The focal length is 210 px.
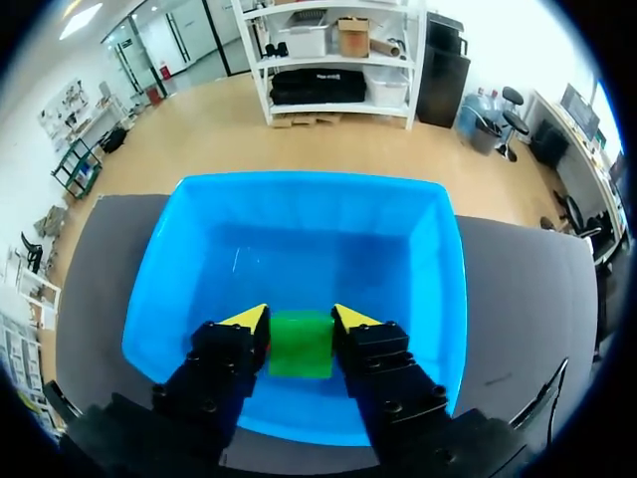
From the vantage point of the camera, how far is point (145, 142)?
1.88 m

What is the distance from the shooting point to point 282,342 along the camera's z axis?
9.1cm

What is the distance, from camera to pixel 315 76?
1.28 m

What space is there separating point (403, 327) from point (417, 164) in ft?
4.23

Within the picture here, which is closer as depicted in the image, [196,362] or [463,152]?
[196,362]

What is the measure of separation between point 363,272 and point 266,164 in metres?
1.25

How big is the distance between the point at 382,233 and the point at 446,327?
0.352ft

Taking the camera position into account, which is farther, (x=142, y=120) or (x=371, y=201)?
(x=142, y=120)

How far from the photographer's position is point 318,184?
0.15 m

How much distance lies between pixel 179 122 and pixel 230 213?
2549mm

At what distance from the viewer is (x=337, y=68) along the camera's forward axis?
1307 millimetres

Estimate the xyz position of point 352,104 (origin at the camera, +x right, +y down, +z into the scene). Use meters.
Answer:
(0.335, -0.942, 1.322)

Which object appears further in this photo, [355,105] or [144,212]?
[355,105]

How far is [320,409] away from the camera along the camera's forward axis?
0.12m

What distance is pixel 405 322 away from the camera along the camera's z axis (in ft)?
0.49

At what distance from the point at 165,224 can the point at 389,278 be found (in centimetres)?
19.9

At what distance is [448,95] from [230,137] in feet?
5.85

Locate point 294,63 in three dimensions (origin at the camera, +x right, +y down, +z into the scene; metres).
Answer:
(-0.084, -1.080, 1.027)

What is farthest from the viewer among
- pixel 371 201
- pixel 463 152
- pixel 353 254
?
pixel 463 152

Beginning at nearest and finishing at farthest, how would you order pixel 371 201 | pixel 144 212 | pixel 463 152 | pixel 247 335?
pixel 247 335, pixel 371 201, pixel 144 212, pixel 463 152

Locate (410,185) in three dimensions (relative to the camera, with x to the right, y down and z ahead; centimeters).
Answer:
(7.2, -3.2, 13.2)

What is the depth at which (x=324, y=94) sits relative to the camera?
1.28m

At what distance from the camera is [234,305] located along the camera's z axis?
178 mm
